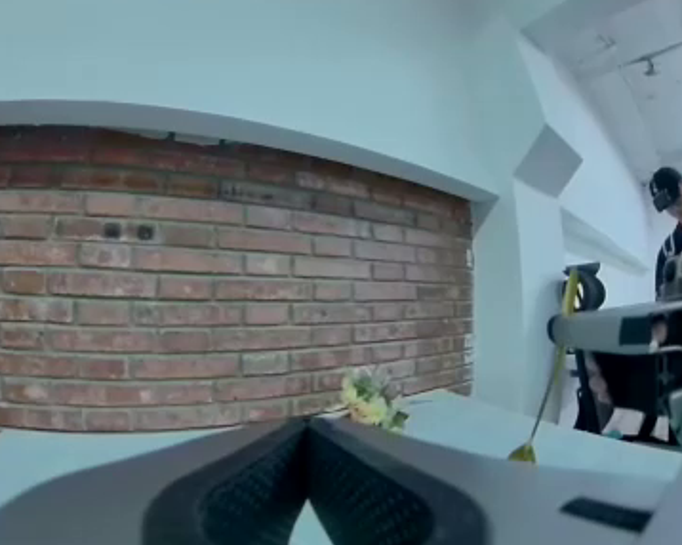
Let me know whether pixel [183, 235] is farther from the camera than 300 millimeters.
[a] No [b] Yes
b
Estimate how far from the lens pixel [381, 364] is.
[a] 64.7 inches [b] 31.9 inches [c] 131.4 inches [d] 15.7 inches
b
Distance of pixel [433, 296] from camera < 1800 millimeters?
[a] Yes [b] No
a
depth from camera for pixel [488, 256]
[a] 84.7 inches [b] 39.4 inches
b
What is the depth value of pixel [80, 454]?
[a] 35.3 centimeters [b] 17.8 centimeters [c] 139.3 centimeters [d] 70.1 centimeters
a
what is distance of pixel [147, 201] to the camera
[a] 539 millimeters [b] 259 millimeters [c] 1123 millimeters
a
